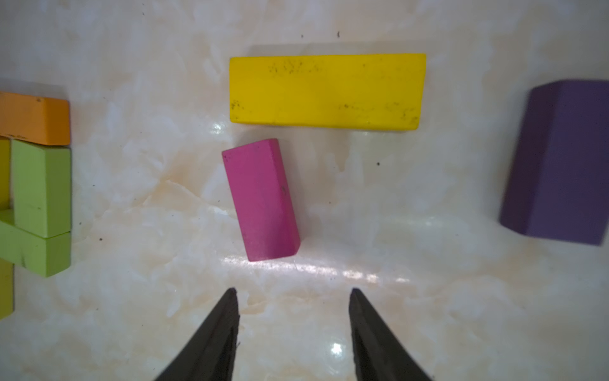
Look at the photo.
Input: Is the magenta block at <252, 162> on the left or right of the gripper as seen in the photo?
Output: I'm going with left.
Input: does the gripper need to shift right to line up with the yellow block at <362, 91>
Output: Yes.
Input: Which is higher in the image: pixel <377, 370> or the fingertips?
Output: In the image, the fingertips appear higher than pixel <377, 370>.
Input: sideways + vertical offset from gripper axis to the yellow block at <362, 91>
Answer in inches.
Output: Move the gripper 1.1 in right and 3.1 in up.
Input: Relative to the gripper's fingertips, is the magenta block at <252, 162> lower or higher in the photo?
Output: The magenta block at <252, 162> is higher in the photo.
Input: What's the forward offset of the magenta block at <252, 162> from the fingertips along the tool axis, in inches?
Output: Close to 1.7 in.
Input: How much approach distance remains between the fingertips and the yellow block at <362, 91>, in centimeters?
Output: Roughly 4.3 cm.
